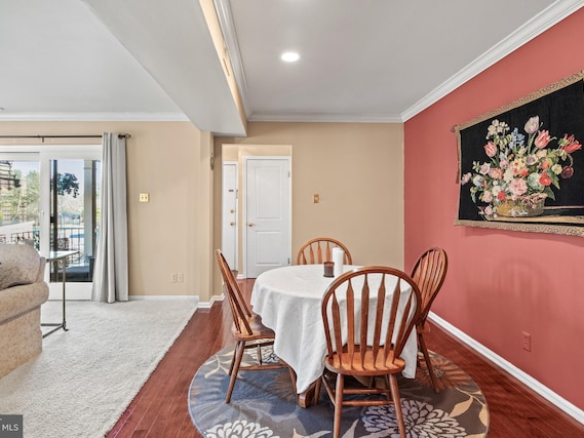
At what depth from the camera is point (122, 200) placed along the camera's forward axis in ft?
13.6

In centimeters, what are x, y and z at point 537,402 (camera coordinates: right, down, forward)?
(154, 116, 214)

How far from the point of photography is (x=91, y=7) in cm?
161

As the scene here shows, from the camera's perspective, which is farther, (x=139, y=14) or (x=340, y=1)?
(x=340, y=1)

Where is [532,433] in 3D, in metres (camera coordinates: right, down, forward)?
(1.29, 1.15, 1.83)

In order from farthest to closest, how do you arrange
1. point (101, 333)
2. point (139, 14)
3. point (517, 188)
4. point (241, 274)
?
point (241, 274) → point (101, 333) → point (517, 188) → point (139, 14)

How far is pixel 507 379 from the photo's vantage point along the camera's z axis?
243cm

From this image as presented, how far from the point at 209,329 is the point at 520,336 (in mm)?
2652

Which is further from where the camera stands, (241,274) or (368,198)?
(241,274)

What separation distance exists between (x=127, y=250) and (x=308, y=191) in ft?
8.14

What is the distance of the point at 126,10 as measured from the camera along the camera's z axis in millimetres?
1627

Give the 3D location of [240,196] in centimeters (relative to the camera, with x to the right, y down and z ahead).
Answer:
(-99, -43, 631)

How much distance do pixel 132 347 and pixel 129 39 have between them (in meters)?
2.42

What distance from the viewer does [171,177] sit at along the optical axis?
4.30 metres

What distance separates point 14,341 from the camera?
240 cm

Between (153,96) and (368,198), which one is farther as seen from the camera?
(368,198)

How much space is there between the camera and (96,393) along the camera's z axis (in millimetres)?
2116

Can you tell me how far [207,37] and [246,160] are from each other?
370 cm

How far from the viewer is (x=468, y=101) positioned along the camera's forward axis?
10.1 feet

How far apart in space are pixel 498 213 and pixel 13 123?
219 inches

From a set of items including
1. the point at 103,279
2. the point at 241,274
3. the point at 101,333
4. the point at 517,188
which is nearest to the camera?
the point at 517,188

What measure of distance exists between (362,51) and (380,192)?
215 cm

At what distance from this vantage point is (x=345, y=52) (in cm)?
269
